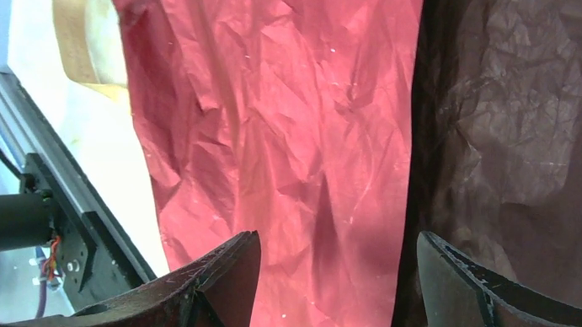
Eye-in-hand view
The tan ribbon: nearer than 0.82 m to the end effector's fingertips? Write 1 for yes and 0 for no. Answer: 1
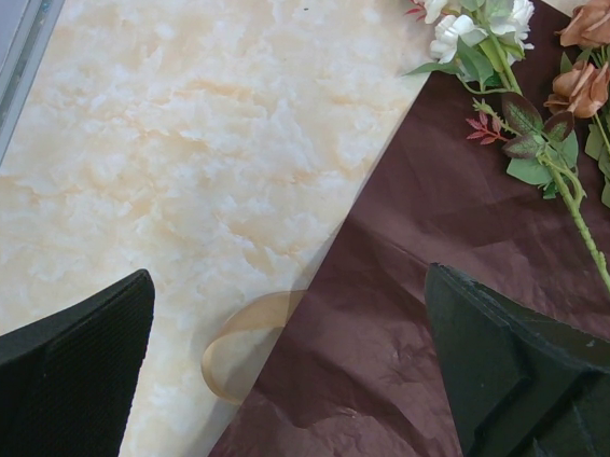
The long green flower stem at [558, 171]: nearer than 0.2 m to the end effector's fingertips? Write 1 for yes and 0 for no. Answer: 0
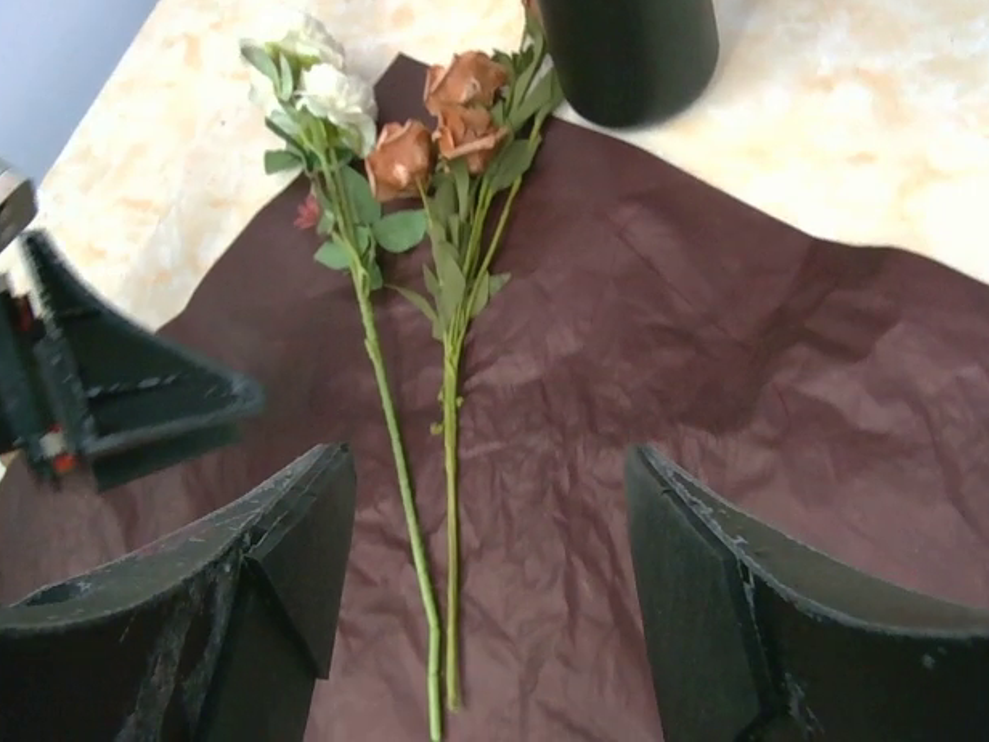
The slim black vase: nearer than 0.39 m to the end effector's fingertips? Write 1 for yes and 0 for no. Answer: 1
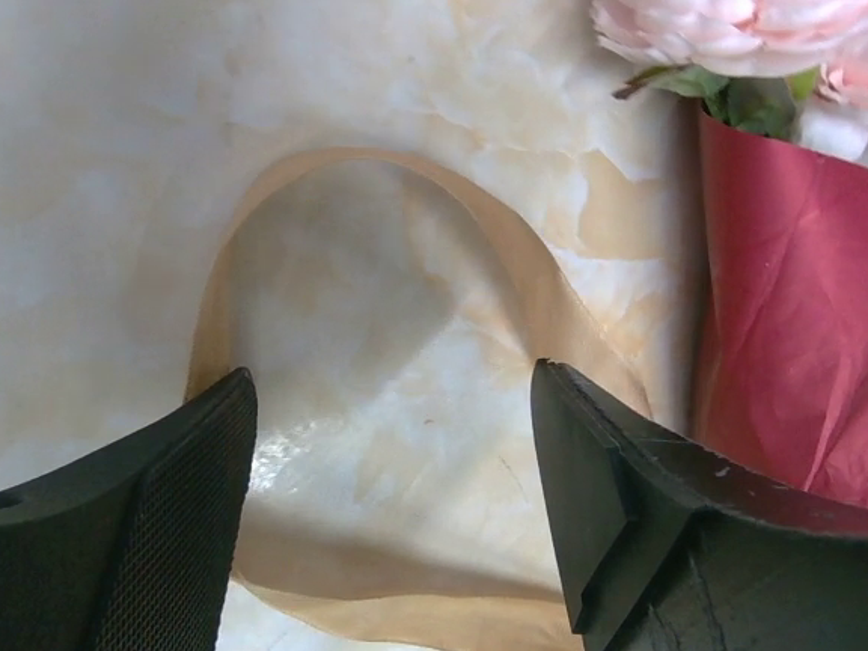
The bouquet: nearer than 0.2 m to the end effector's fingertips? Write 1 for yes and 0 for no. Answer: 1
